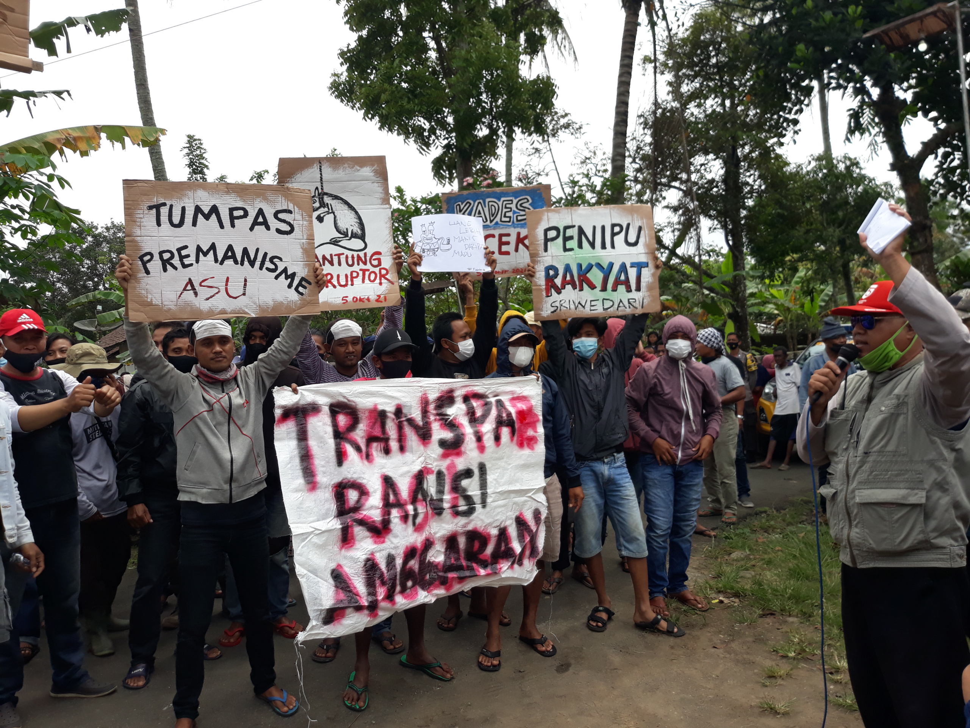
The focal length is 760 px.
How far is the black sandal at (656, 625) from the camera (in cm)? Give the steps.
Edges: (634, 621), (684, 634)
Real size ≈ 27.4 cm
Size in pixels = √((684 − 634)² + (634 − 621)²) = 52 px
Distance = focal length × real size ÷ size in pixels = 760 × 27.4 ÷ 52 = 400.5 cm
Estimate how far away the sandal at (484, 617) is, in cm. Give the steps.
Edges: (468, 611), (511, 624)
Real size ≈ 24.8 cm
Size in pixels = √((511 − 468)² + (624 − 611)²) = 45 px
Distance = focal length × real size ÷ size in pixels = 760 × 24.8 ÷ 45 = 418.8 cm
